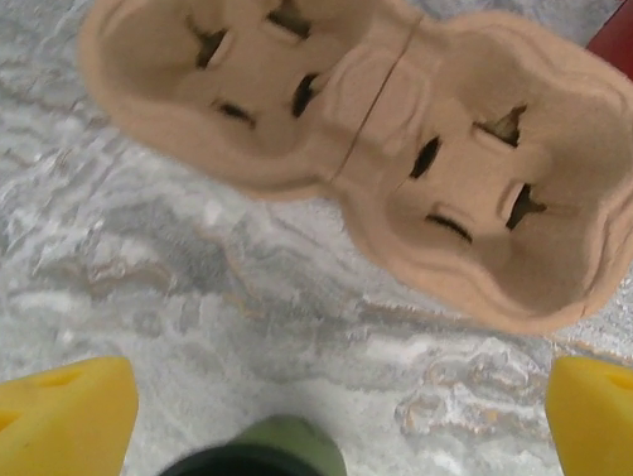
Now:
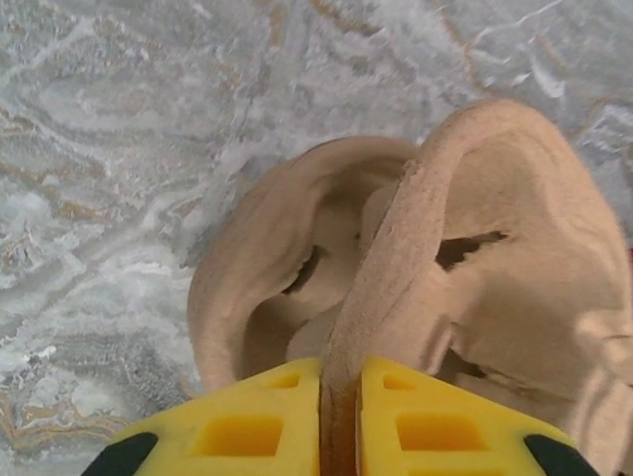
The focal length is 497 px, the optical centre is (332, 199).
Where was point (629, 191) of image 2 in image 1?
out of view
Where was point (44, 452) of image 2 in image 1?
[109, 295]
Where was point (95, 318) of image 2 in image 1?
[125, 194]
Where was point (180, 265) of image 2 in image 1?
hidden
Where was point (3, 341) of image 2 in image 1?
[69, 222]
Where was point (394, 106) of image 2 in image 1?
out of view
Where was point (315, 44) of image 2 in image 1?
out of view
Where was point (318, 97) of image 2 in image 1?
out of view
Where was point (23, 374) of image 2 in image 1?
[85, 242]
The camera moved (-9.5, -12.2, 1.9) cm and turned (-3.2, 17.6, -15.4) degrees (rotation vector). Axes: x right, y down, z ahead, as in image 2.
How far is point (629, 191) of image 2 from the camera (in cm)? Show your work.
In image 1: out of view, so can't triangulate
Depth ≈ 32.5 cm
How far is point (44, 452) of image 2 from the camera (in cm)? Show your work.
In image 1: (109, 295)
Lens distortion: small
With the camera's turn undone = (109, 295) rotated by (3.2, -17.6, 15.4) degrees = (-127, 185)
Parallax in y = 185 − 452 = -267 px
Pixels from centre = 185 − 199 = -14 px
Depth = (focal length × move down − pixels from centre × move ahead) ÷ parallax = (497 × (-12.2) − (-14) × 1.9) ÷ (-267) = (-6063.4 − (-26.6)) ÷ (-267) = -6036.8 ÷ (-267) = 22.6 cm
